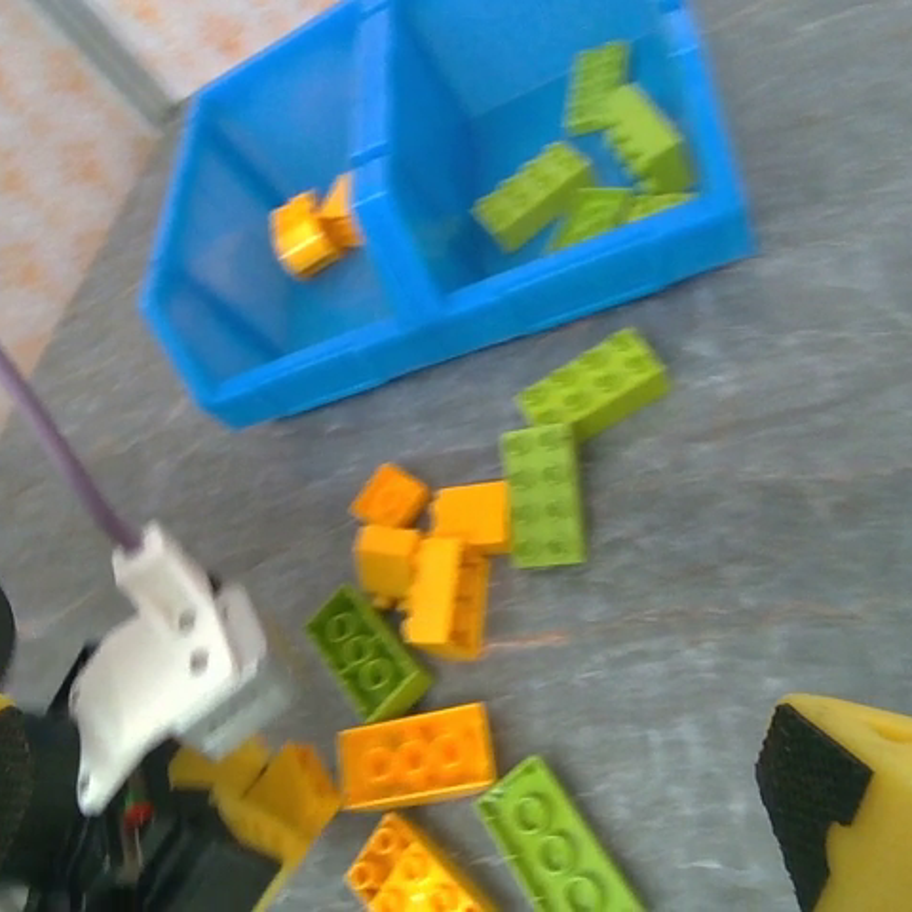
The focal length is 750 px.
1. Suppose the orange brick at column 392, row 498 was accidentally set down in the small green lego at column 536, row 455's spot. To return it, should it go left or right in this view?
left
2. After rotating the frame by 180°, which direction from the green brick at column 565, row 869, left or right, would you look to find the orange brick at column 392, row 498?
right
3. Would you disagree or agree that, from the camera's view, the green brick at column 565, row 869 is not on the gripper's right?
disagree
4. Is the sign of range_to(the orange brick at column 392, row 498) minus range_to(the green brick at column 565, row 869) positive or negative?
positive
